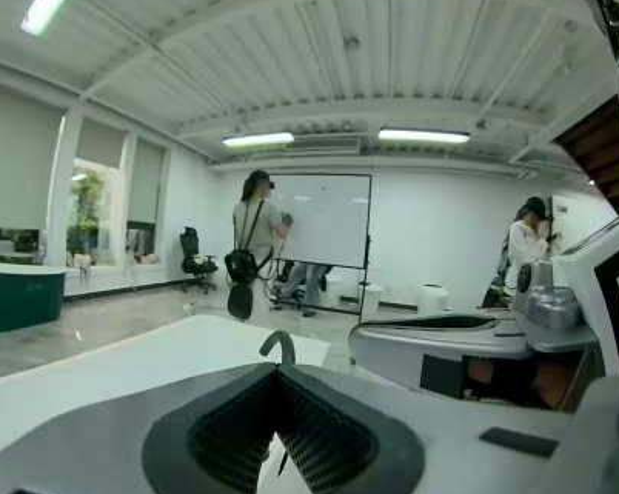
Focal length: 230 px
Q1. point column 140, row 290 further than 7m from cam
True or false?
A1. False

Q2. I want to know how far point column 214, row 247 is from the camera. I need it in metres. Round it.
A2. 4.7

Q3. Measure the straight-line distance from point column 239, row 133 to point column 214, row 247. I need it in metres. Round it.
A3. 2.4

Q4. What's the z-distance of point column 260, row 48 from the camera? I need it in metres. Round it.
A4. 1.8

